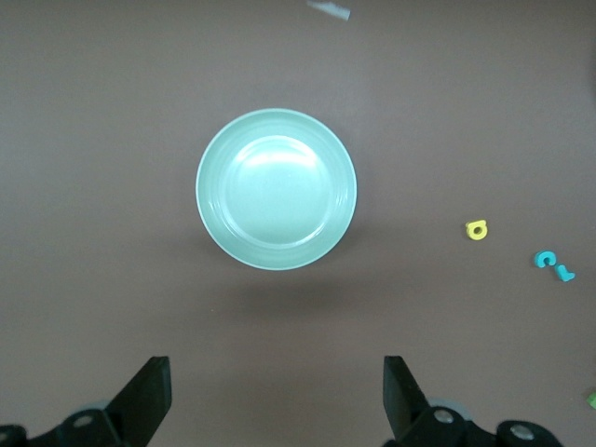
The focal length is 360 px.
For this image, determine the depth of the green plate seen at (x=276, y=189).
Maybe 46.3 cm.
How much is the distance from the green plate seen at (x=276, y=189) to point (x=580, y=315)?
My estimate is 45.7 cm.
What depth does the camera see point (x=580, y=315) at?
I'd estimate 50.0 cm.
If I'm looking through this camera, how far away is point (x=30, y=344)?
49.3 cm, roughly.
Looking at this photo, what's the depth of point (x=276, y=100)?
It's 45.3 cm away.
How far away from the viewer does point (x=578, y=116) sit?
46.1 cm from the camera.
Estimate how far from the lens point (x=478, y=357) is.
Depth: 50.5 cm.
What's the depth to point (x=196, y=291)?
Maybe 48.6 cm.
